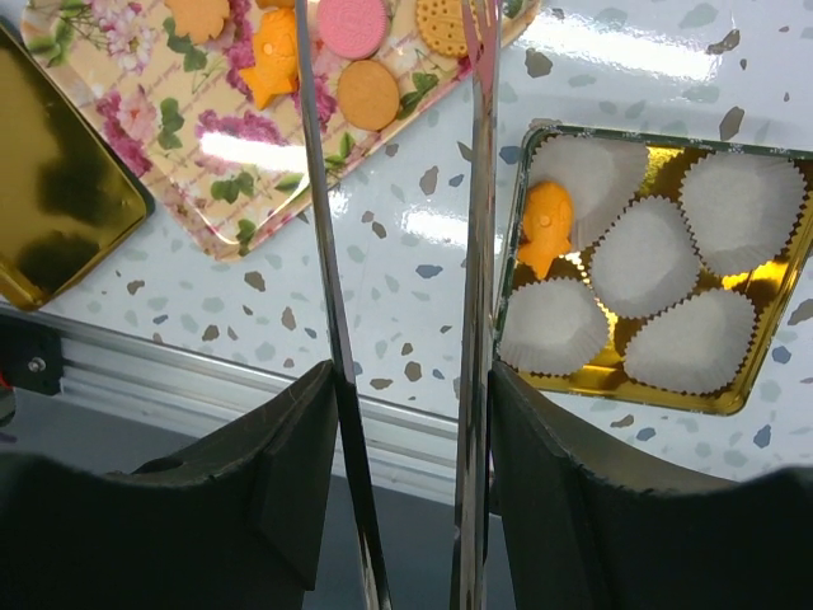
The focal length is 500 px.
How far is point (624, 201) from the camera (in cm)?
30.9
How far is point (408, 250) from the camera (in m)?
0.374
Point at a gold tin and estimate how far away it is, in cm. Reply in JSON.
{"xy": [769, 285], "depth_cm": 31.6}
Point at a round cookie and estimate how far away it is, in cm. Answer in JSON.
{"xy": [351, 26], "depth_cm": 30.8}
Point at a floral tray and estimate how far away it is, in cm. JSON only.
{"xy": [168, 101], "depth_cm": 34.9}
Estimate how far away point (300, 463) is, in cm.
9.7
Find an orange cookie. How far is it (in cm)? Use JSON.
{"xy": [369, 88], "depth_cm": 32.2}
